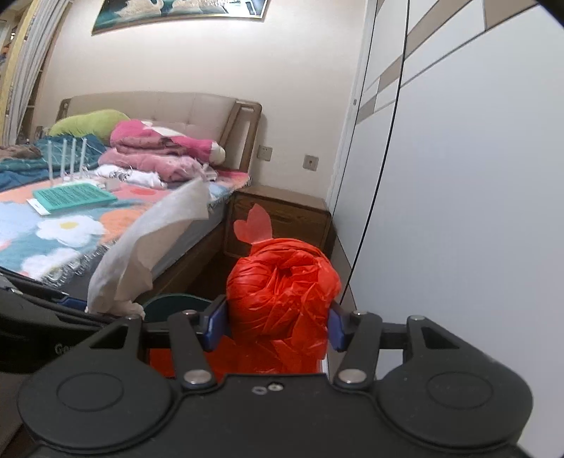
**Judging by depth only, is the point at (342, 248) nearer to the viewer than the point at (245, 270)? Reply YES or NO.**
NO.

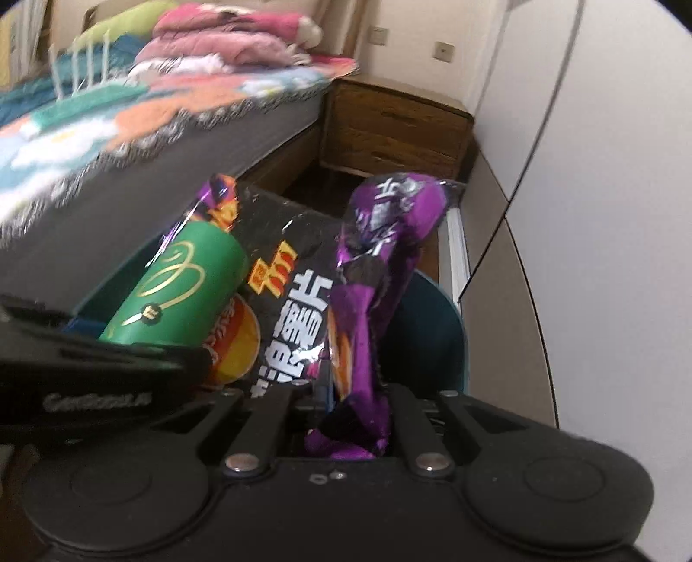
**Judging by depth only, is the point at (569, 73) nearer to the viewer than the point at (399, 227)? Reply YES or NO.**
NO.

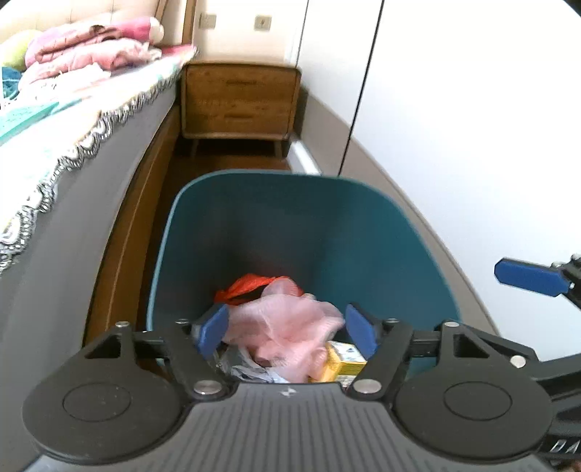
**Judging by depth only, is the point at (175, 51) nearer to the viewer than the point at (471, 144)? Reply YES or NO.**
NO.

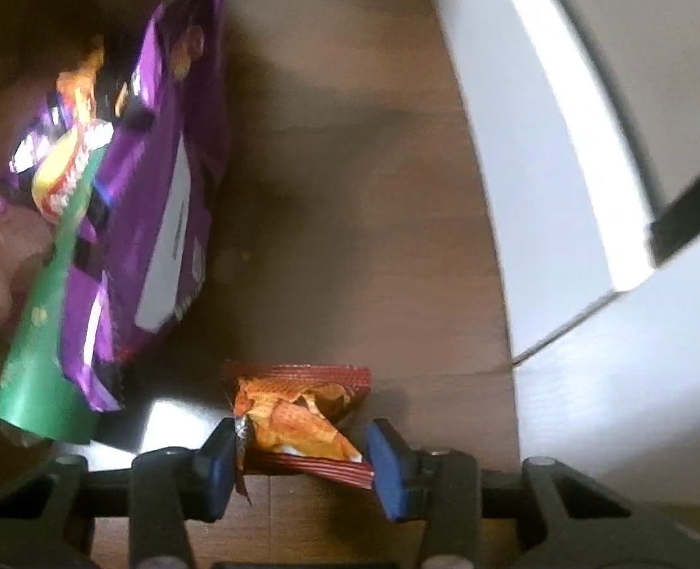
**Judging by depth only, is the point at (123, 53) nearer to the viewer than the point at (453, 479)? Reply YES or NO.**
NO.

